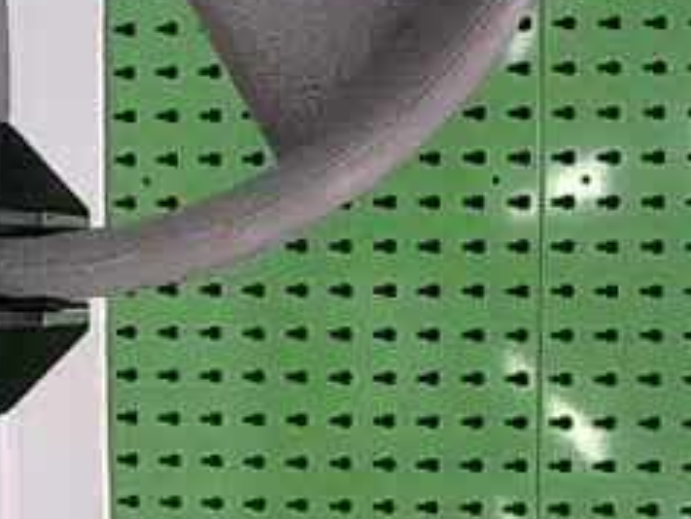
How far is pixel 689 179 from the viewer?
27.63 inches

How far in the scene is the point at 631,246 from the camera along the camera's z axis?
70.5 centimetres

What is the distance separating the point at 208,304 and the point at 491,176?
353mm

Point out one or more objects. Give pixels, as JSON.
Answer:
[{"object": "wheel", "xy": [304, 199]}]

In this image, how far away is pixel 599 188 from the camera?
706 millimetres

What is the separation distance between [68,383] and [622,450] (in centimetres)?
62.4

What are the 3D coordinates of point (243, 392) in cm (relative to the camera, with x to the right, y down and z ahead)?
(-11.8, 15.3, 72.5)

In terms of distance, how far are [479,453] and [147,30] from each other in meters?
0.616

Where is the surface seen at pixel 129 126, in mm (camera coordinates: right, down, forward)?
(-249, -153, 725)

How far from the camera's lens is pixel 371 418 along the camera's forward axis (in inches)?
28.29

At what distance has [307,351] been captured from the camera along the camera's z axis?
0.722 meters

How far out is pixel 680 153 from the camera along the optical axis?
2.303ft

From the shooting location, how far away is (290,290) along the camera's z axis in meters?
0.725

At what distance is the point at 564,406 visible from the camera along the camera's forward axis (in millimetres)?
710

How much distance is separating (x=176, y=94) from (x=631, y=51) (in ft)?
1.688
